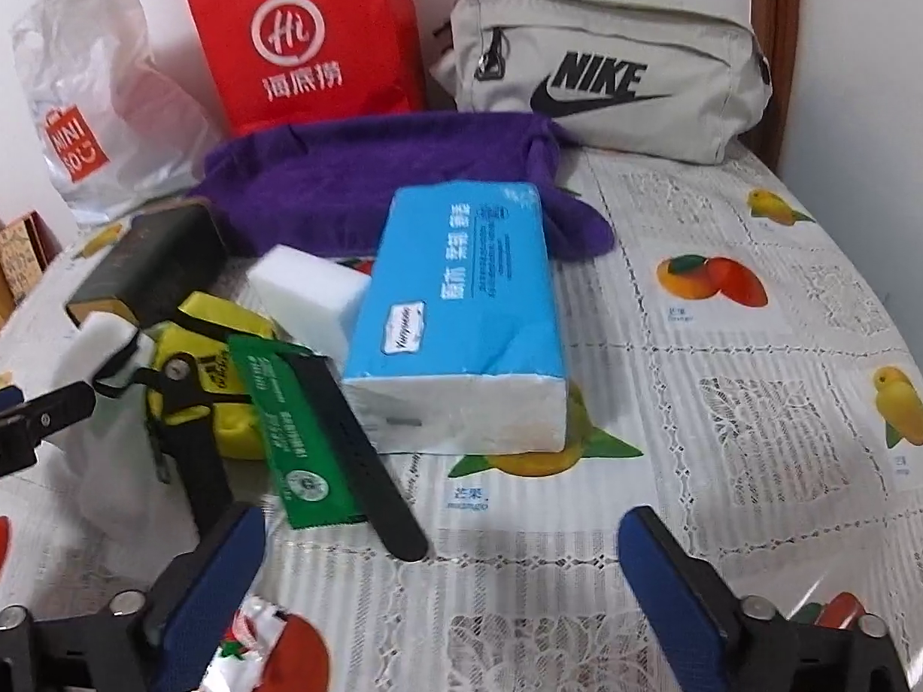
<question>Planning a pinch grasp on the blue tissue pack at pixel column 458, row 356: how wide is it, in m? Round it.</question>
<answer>Approx. 0.08 metres</answer>
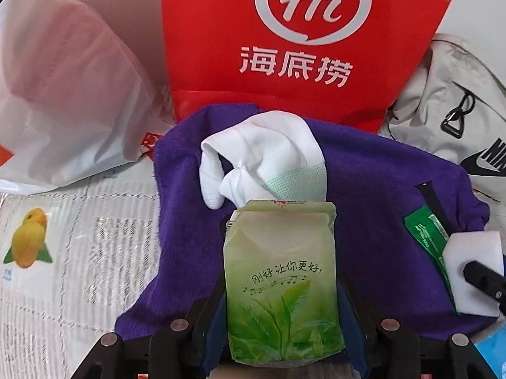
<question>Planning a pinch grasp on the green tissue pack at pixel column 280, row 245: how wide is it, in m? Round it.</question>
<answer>Approx. 0.05 metres</answer>
